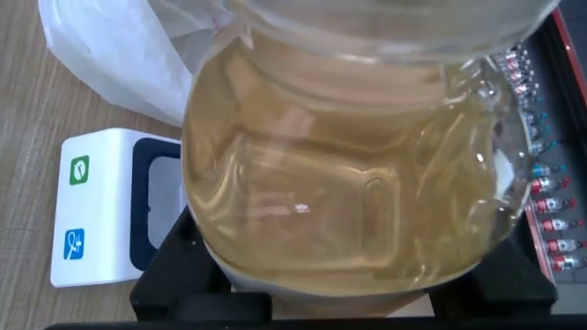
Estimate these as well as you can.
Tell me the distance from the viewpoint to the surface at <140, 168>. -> 20.0 cm.
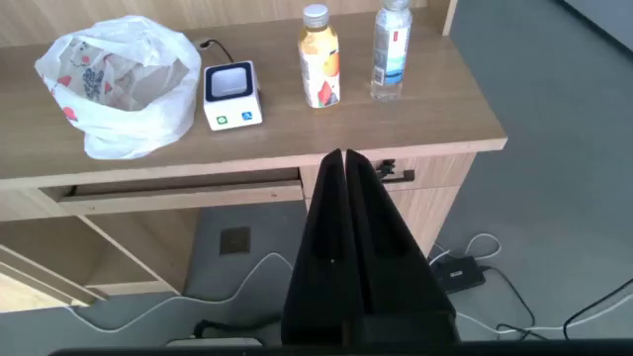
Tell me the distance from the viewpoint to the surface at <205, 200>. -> 67.3 cm.
